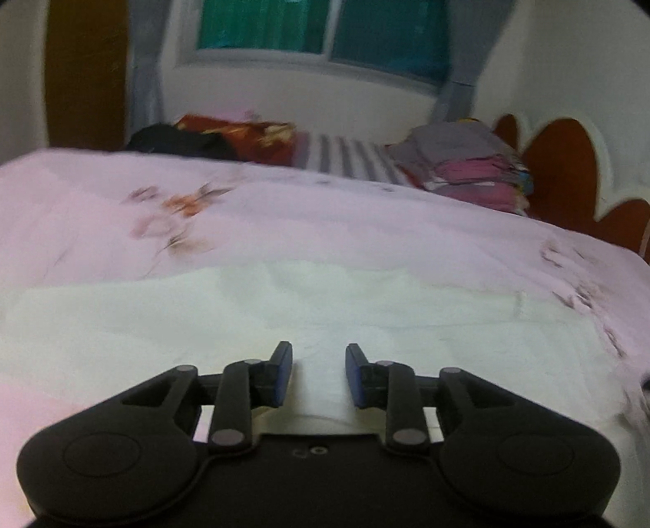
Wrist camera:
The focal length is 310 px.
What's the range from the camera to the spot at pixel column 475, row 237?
38.1 cm
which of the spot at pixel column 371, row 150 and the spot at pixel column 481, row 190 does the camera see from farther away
the spot at pixel column 371, row 150
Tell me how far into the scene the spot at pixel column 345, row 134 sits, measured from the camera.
168.0 cm
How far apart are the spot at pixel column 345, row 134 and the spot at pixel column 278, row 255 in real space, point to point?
160.9 cm
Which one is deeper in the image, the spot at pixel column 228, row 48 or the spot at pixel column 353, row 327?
the spot at pixel column 228, row 48
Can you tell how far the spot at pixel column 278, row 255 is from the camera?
27.2 cm
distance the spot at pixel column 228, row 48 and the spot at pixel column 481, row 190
153.6 cm
